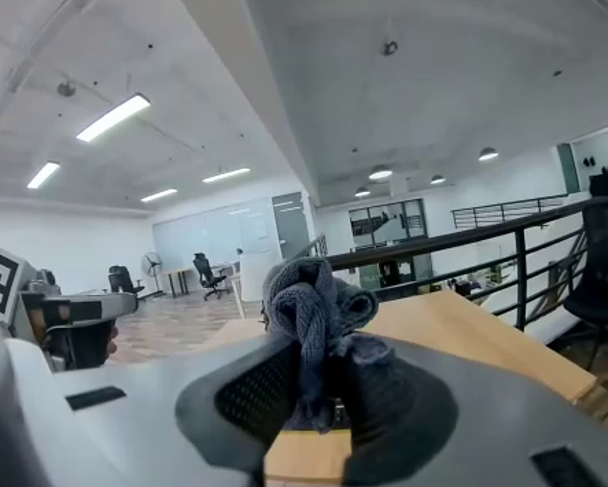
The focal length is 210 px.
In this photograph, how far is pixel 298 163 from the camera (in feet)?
8.956

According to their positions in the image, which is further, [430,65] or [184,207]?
[184,207]

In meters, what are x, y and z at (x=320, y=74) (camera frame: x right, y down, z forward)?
(0.195, -2.385, 2.402)

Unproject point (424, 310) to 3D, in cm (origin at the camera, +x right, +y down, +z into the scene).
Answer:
(48.7, 28.2, 75.2)

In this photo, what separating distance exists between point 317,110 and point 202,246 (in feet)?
15.051

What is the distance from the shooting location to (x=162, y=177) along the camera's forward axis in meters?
5.101

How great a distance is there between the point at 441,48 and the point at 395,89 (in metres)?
1.025

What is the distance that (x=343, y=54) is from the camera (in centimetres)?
204.7

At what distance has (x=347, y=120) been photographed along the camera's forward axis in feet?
11.864

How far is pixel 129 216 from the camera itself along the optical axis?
5.100 meters

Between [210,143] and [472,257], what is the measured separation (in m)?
8.541

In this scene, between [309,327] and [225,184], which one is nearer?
[309,327]

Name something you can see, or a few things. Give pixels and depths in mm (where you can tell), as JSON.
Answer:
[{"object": "cloth", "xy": [313, 310], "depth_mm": 94}, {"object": "black chair", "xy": [605, 258]}]

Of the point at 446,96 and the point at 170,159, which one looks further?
the point at 170,159

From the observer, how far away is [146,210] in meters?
5.466

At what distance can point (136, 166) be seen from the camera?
13.780 feet

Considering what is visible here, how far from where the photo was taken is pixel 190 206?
5.665m

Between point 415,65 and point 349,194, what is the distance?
436.0 centimetres
